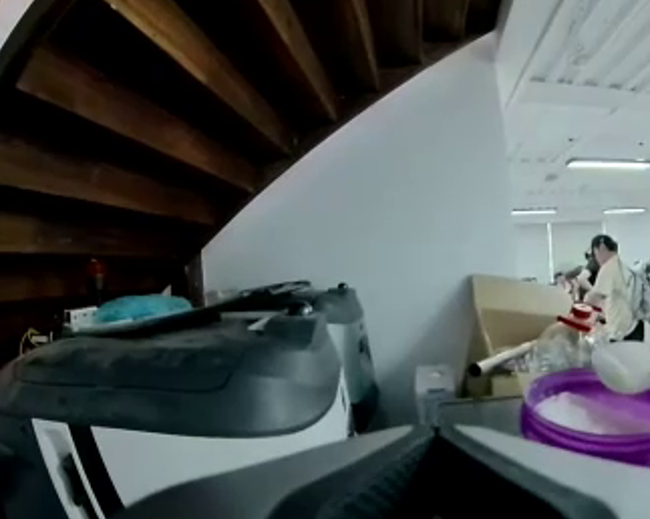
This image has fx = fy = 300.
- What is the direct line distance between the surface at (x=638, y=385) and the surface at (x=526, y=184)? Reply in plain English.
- Measured in 3D, the distance from the surface at (x=638, y=385) to the surface at (x=526, y=184) is 4.61 meters.
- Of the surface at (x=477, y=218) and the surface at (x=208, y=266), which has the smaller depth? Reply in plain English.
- Between the surface at (x=208, y=266) and the surface at (x=477, y=218), the nearer to the camera turns out to be the surface at (x=477, y=218).
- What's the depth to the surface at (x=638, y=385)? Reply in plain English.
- The image puts the surface at (x=638, y=385) at a depth of 0.10 meters.
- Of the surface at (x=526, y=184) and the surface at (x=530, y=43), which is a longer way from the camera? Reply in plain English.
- In this photo, of the surface at (x=526, y=184) and the surface at (x=530, y=43), the more distant one is the surface at (x=526, y=184).
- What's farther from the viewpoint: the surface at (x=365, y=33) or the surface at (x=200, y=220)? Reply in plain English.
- Of the surface at (x=365, y=33) and the surface at (x=200, y=220), the one sitting further away is the surface at (x=200, y=220).
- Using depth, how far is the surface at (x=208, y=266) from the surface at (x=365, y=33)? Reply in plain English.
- In the real scene, the surface at (x=208, y=266) and the surface at (x=365, y=33) are separated by 1.40 meters, point to point.
